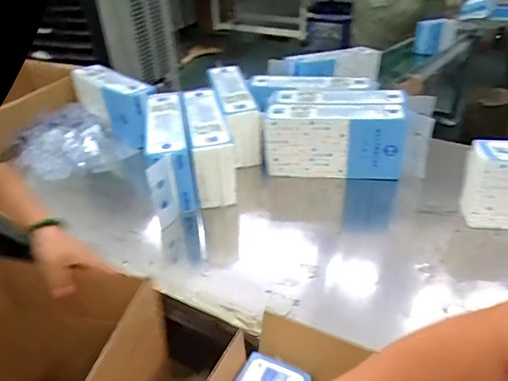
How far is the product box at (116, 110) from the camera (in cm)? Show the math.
Edges: (73, 70), (141, 148)
Actual size: about 28.7 cm
Size in pixels = sqrt((141 - 73)^2 + (148 - 70)^2) = 103 px
Focal length: about 440 px
Depth = focal length * actual size / size in pixels = 440 * 28.7 / 103 = 122.6 cm
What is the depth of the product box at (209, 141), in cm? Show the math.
Edges: (202, 88), (220, 207)
Actual size: about 28.1 cm
Size in pixels = sqrt((220 - 202)^2 + (207 - 88)^2) = 120 px
Depth = focal length * actual size / size in pixels = 440 * 28.1 / 120 = 103.0 cm
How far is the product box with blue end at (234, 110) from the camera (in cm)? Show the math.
Edges: (225, 66), (256, 165)
Actual size: about 27.0 cm
Size in pixels = sqrt((256 - 225)^2 + (165 - 66)^2) = 104 px
Depth = focal length * actual size / size in pixels = 440 * 27.0 / 104 = 114.2 cm
